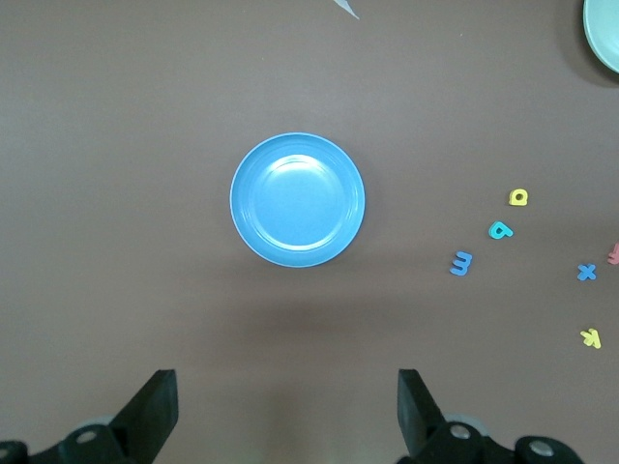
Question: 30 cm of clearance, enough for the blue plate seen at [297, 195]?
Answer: yes

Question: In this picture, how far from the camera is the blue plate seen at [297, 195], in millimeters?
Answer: ~565 mm

